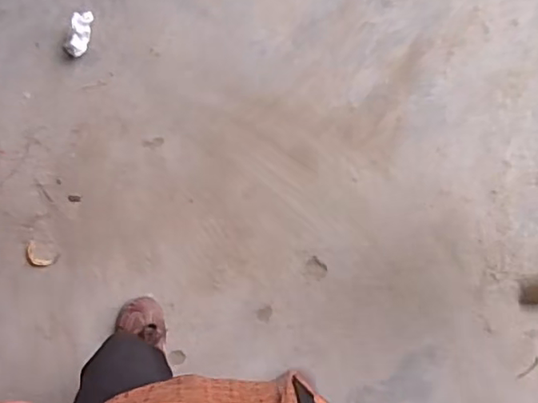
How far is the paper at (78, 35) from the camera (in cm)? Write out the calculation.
Endpoints: (86, 11), (72, 59)
Physical size ~ 9.9 cm
Size in pixels = sqrt((86 - 72)**2 + (59 - 11)**2) = 50 px
Focal length ~ 580 px
Distance from the camera = focal length * physical size / size in pixels = 580 * 9.9 / 50 = 114.8 cm
